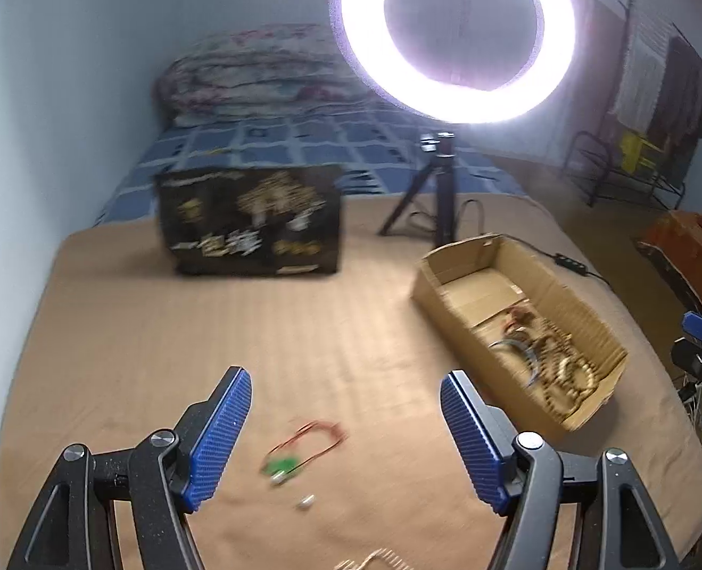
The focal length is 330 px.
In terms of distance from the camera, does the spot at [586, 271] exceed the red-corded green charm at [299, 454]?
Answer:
Yes
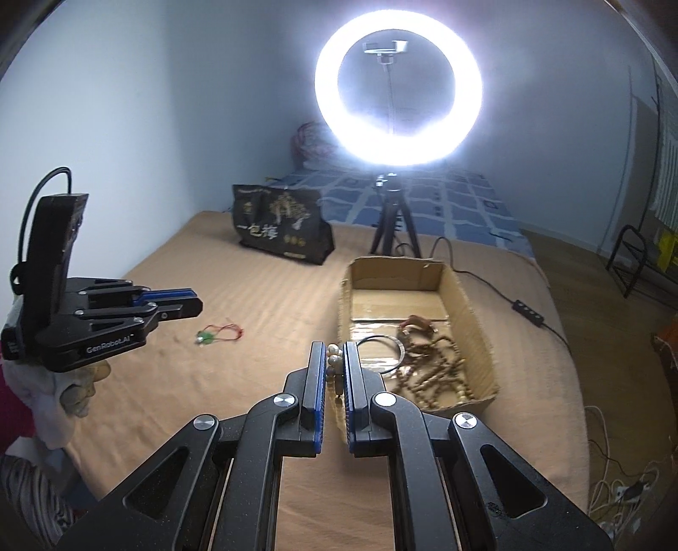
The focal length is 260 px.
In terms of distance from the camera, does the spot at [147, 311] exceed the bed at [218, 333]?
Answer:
No
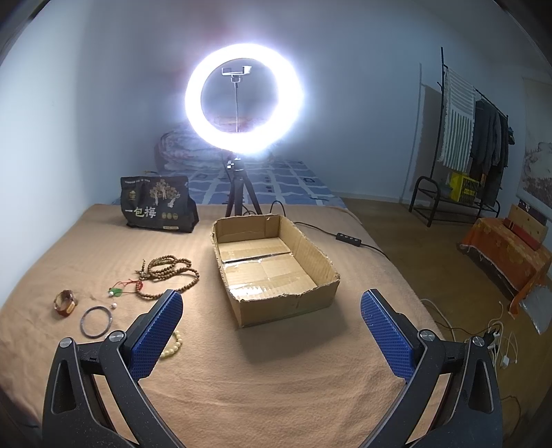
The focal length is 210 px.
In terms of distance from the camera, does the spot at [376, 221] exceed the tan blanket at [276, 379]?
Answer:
Yes
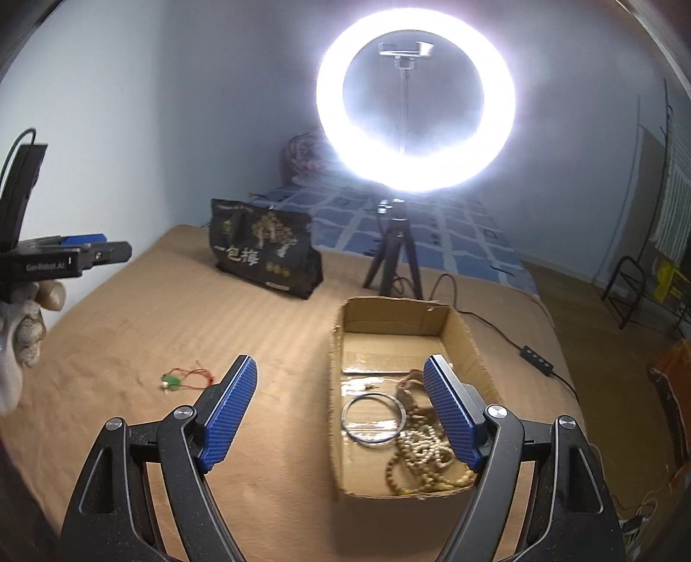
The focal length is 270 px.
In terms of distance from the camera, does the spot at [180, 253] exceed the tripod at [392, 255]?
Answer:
Yes
